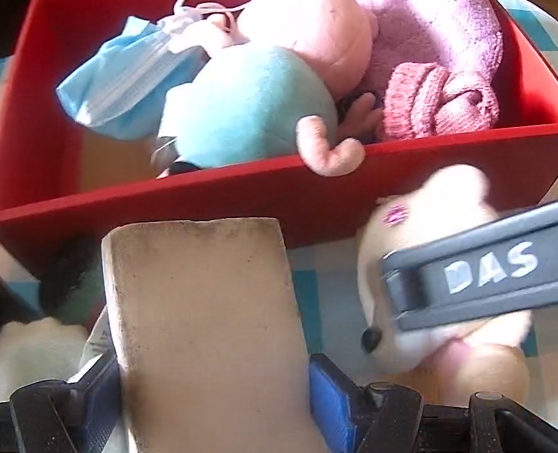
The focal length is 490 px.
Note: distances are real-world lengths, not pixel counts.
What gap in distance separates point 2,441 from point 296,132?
140 mm

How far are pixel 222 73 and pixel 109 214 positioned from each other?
7.4cm

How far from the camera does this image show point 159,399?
4.62 inches

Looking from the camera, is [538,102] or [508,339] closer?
[508,339]

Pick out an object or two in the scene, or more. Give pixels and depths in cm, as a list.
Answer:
- blue face mask (118, 79): 21.9 cm
- beige sponge block (209, 346): 12.7 cm
- red box (27, 177): 21.0 cm

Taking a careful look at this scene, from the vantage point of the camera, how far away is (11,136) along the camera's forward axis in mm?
203

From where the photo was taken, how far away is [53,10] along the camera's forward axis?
0.877 ft

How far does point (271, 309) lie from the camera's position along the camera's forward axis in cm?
13.8

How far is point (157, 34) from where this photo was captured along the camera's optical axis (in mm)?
237

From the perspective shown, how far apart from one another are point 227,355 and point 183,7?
21.6 cm

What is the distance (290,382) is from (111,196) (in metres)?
0.097

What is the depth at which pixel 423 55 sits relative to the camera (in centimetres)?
24.7

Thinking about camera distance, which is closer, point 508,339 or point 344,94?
point 508,339

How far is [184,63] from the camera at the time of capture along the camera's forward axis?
23.5 centimetres

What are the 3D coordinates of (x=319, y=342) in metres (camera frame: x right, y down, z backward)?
(0.019, 0.051, -0.214)

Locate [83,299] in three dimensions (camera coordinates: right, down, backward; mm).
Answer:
(-76, 28, -177)

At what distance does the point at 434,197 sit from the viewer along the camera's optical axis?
183mm

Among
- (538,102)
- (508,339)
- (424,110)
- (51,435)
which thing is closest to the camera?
(51,435)
